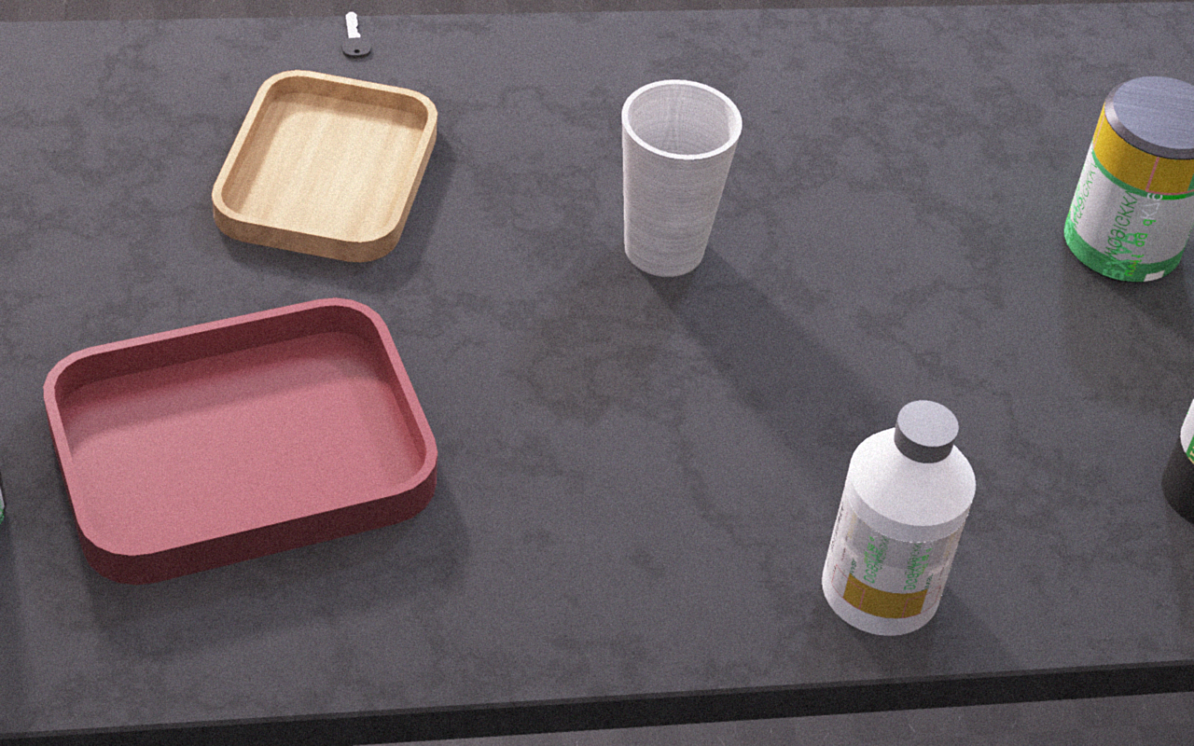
Give an estimate of the distance between the cup @ column 673, row 183 and the spot at column 943, row 73.
Answer: 31 centimeters
Check: the cup @ column 673, row 183 nearer than 60 centimeters to camera? Write 1 for yes and 0 for no.
Answer: 0
Distance of the spot at column 397, row 3 from the lens?
Answer: 294 centimeters
Check whether the distance from the camera to the key @ column 354, row 41 is below 200 centimeters. Write 1 for yes and 0 for no.
Answer: 1
is the can @ column 1137, row 183 further away than 300 centimeters from cam
Write 1 for yes and 0 for no.
Answer: 0
What distance is the spot at column 1047, row 739 from the camera at?
Answer: 220 centimeters
Which has more distance from the camera: the spot at column 283, row 411 or the spot at column 196, row 51?
Answer: the spot at column 196, row 51
